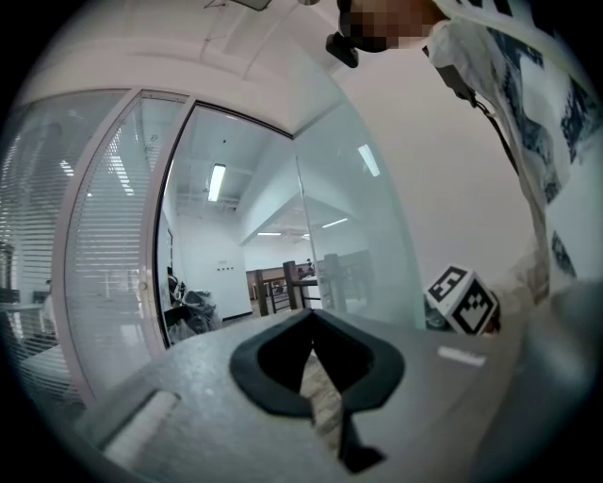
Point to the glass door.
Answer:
(363, 244)

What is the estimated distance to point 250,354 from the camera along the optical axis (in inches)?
1.97

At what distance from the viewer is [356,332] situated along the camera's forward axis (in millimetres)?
66

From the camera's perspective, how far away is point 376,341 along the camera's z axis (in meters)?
0.06

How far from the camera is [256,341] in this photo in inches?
2.34

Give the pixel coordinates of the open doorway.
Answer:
(217,254)
